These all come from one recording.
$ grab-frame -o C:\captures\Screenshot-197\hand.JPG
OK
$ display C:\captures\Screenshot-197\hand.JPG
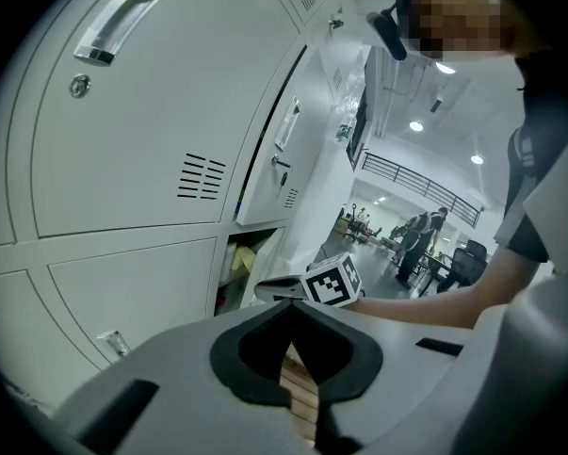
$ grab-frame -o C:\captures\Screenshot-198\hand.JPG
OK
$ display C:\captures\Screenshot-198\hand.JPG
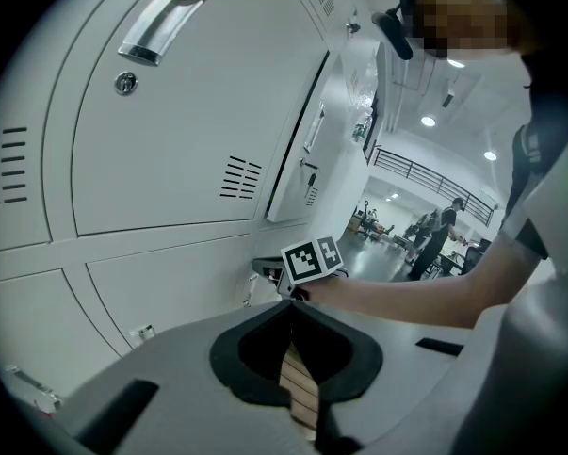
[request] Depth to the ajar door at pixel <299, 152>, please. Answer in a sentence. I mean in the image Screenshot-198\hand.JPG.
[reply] The z-distance from the camera to the ajar door at pixel <299, 152> is 0.26 m.
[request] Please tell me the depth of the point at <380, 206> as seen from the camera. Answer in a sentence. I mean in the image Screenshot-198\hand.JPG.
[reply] The range from the camera to the point at <380, 206> is 4.54 m.
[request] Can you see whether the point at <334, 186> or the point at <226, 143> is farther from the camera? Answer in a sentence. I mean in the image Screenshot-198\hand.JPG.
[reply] Checking the point at <334, 186> against the point at <226, 143>, the farther from the camera turns out to be the point at <334, 186>.
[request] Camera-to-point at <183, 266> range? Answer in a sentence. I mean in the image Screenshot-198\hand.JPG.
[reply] The point at <183, 266> appears at a camera distance of 0.19 m.
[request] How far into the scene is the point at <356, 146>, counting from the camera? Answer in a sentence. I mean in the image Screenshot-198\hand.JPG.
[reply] The distance between the lens and the point at <356, 146> is 0.47 m.
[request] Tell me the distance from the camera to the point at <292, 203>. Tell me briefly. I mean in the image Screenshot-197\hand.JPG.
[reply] The point at <292, 203> is at a depth of 0.47 m.
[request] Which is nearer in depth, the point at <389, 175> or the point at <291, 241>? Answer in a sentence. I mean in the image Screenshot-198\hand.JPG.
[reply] Of the point at <389, 175> and the point at <291, 241>, nearest the camera position is the point at <291, 241>.
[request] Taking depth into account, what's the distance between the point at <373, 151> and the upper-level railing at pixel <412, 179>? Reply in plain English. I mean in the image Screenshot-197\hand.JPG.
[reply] Straight-line distance, the point at <373, 151> to the upper-level railing at pixel <412, 179>: 1.90 m.
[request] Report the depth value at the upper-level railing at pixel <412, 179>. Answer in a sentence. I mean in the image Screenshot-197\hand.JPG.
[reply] Looking through the camera, the upper-level railing at pixel <412, 179> is about 4.25 m away.
